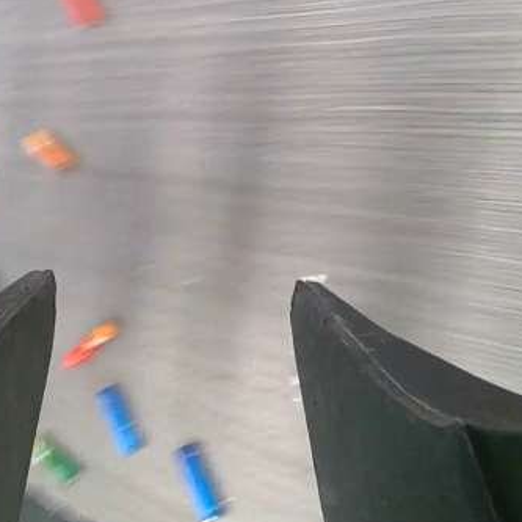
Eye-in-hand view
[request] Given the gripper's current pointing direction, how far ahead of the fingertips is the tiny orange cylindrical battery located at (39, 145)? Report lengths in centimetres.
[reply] Approximately 24.3 centimetres.
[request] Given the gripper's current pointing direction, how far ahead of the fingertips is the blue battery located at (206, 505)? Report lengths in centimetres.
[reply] Approximately 1.4 centimetres.
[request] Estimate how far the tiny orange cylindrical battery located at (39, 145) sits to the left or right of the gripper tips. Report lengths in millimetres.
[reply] 101 millimetres to the left.
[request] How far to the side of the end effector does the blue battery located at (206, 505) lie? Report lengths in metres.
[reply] 0.016 metres to the right.
